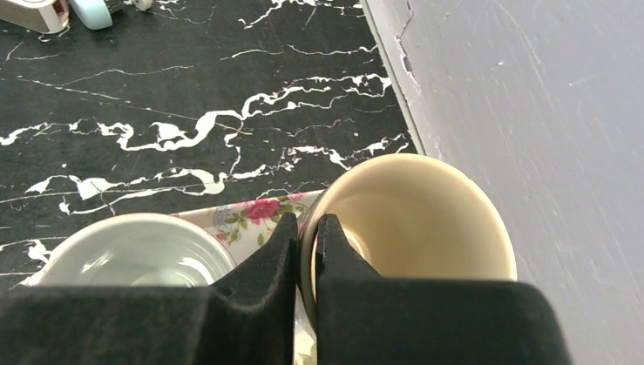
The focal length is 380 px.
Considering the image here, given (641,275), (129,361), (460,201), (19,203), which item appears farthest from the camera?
(19,203)

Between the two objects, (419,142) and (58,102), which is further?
(419,142)

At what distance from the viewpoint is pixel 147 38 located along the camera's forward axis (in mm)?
292

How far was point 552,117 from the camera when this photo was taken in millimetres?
242

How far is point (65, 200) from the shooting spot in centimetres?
24.6

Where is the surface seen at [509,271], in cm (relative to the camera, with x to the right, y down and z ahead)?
(7.6, 3.6, 15.1)

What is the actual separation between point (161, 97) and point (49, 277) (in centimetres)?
17.2

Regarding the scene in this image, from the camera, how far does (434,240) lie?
181mm

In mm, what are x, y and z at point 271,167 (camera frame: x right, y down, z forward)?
(-39, -12, 292)

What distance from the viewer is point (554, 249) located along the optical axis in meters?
0.26

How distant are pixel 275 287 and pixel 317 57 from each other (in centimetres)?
29.0

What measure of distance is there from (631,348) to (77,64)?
1.359 feet

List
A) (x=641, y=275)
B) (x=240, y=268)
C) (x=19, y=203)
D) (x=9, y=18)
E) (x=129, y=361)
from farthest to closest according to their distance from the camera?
(x=9, y=18) > (x=19, y=203) > (x=641, y=275) > (x=240, y=268) > (x=129, y=361)

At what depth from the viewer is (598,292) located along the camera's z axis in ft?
0.78

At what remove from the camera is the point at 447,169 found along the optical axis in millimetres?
156

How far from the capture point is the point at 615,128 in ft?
0.69

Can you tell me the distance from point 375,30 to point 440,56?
7.6cm

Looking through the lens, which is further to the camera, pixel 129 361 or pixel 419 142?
pixel 419 142

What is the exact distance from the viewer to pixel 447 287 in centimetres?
3.3

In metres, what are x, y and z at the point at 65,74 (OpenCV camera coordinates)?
(-0.181, -0.076, 0.267)

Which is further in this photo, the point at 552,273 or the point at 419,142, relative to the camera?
the point at 419,142

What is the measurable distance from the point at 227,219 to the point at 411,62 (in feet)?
0.73

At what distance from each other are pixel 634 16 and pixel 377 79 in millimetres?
193
